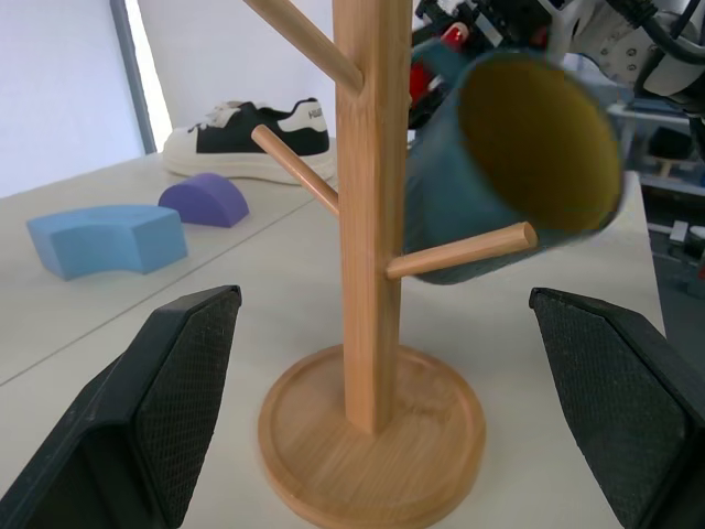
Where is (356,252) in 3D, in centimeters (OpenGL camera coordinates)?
(0.2, 0.5, -18.4)

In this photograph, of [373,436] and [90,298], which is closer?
[373,436]

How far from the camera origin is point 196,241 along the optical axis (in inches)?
18.25

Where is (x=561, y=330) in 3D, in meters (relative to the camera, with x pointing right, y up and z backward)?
(0.044, -0.013, -0.090)

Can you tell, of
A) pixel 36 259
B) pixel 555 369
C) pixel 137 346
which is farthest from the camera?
pixel 36 259

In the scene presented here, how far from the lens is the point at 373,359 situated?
0.205 metres

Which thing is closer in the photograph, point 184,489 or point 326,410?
point 184,489

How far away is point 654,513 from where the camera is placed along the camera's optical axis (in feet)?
0.203

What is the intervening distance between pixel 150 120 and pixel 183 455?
3.630 ft

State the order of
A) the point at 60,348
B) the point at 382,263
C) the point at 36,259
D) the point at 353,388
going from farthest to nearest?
1. the point at 36,259
2. the point at 60,348
3. the point at 353,388
4. the point at 382,263

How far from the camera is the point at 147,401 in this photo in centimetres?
6.0

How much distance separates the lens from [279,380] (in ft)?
0.869

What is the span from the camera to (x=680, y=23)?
0.276 metres

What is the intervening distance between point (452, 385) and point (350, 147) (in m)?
0.165

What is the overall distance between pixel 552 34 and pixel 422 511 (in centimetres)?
27.0

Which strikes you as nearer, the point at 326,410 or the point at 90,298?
the point at 326,410

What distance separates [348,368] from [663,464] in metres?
0.167

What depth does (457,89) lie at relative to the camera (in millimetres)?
169

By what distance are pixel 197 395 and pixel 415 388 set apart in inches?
8.01

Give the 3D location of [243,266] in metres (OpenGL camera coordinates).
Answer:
(-0.103, 0.000, -0.416)

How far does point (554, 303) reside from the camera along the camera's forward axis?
0.310 feet

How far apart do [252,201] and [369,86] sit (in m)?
0.443

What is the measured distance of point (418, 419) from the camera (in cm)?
24.1
